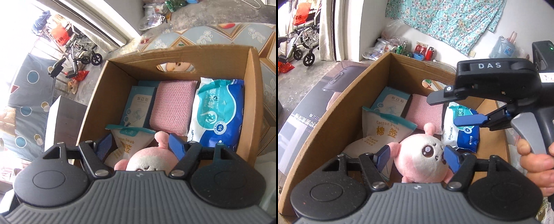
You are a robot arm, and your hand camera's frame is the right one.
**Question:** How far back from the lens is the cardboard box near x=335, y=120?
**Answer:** roughly 163mm

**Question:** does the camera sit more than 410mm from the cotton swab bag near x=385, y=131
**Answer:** no

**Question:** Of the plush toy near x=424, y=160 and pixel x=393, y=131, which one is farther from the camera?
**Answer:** pixel x=393, y=131

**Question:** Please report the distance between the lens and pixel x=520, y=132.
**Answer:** roughly 104mm

